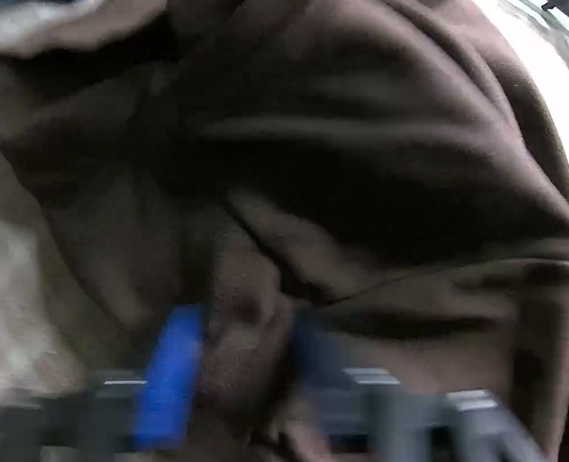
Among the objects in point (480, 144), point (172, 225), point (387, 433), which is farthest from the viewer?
point (172, 225)

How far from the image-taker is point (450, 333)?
11.9cm

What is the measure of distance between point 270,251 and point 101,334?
0.097 meters

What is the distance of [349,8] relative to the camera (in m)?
0.108

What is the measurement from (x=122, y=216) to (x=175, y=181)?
0.031 meters

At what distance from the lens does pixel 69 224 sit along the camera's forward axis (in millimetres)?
145

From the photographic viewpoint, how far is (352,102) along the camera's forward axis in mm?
117

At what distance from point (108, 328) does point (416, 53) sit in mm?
183

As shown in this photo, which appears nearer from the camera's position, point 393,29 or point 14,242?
point 393,29

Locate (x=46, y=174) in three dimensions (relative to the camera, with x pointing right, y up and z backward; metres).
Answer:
(-0.117, 0.028, -0.141)

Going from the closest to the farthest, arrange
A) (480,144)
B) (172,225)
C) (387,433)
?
1. (387,433)
2. (480,144)
3. (172,225)

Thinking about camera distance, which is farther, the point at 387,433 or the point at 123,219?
the point at 123,219

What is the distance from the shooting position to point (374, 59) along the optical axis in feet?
0.373

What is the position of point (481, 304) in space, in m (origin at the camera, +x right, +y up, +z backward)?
(0.077, -0.028, -0.117)

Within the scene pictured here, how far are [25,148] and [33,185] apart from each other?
2.3cm

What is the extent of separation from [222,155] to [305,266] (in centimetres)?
5.4

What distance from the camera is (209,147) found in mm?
135

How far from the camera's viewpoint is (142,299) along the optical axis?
0.136 m

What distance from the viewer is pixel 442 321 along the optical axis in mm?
118

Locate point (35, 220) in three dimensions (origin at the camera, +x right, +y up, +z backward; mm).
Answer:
(-147, 5, -169)

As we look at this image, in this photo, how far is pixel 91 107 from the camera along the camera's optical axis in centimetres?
13.3

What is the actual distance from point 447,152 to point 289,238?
6.8 cm

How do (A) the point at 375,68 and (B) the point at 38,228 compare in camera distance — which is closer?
(A) the point at 375,68
